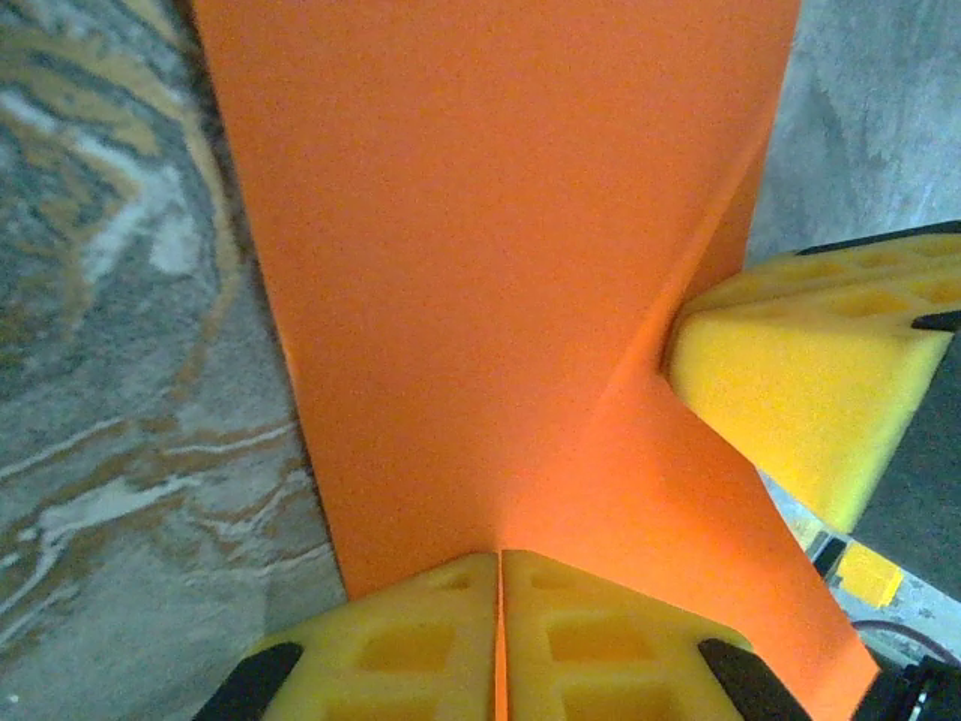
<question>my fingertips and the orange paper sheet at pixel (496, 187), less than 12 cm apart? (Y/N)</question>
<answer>Y</answer>
